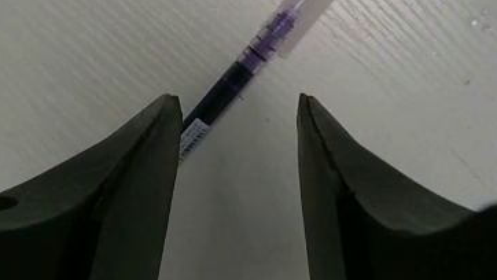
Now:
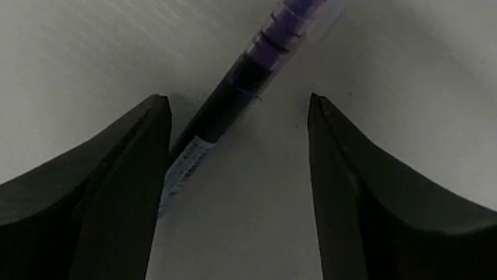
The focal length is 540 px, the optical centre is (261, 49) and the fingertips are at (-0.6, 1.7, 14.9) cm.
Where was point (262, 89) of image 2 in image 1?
[245, 88]
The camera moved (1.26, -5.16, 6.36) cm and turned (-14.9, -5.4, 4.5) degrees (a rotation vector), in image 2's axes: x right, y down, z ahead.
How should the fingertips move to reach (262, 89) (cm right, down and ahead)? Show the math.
Match in image 1: (245, 88)
Lens distortion: small
Corrected for the turn = (245, 88) rotated by (14.9, 5.4, -4.5) degrees = (294, -55)
Disparity in y = -55 − 89 = -144 px
Pixels from centre = -55 − 49 = -104 px
Depth = (focal length × move down − pixels from centre × move ahead) / disparity = (540 × (-5.16) − (-104) × 6.36) / (-144) = (-2786.4 − (-661.44)) / (-144) = -2124.96 / (-144) = 14.8 cm
Right of the camera = (x − centre x) × depth / focal length = (262 − 261) × 14.8 / 540 = 0.0 cm
Down from the camera = (y − centre y) × depth / focal length = (89 − 49) × 14.8 / 540 = 1.1 cm
From the fingertips = (right, down, depth) − fingertips = (0.0, 1.1, 14.8) − (-0.6, 1.7, 14.9) = (0.6, -0.6, -0.1) cm
Between the fingers? yes
